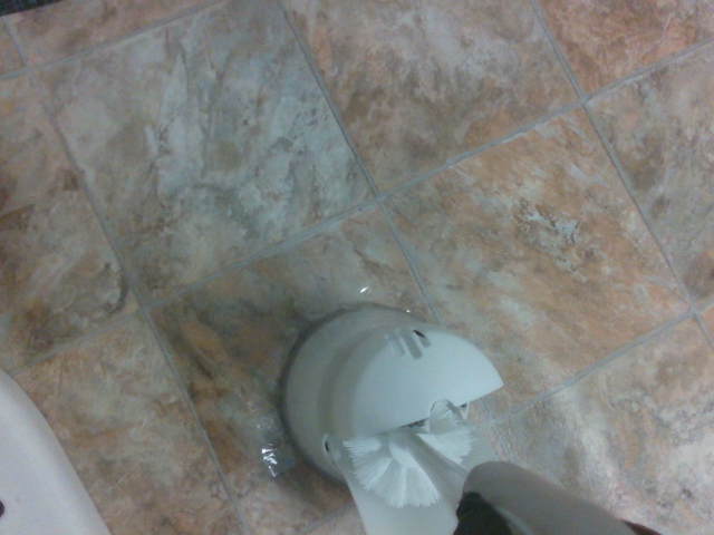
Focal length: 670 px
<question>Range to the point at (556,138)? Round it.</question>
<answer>The distance between the lens and the point at (556,138) is 23 inches.</answer>
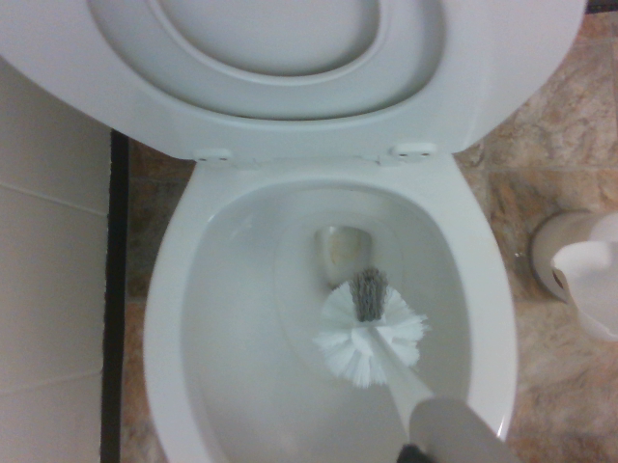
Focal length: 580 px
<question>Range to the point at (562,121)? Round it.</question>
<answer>The distance between the lens and the point at (562,121) is 36 inches.</answer>
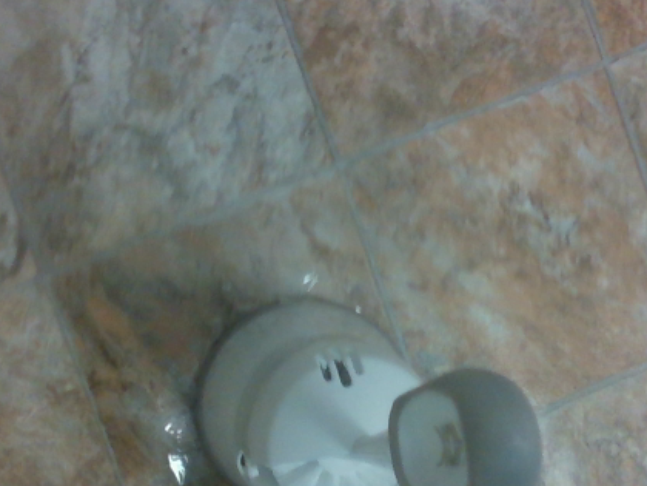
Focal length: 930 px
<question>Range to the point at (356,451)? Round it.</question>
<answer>The distance between the lens and the point at (356,451) is 16 inches.</answer>
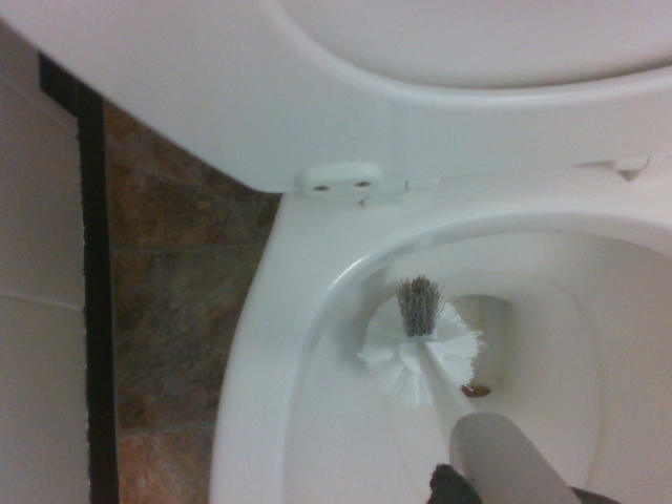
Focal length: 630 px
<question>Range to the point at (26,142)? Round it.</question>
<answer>The distance between the lens and the point at (26,142) is 23 inches.</answer>
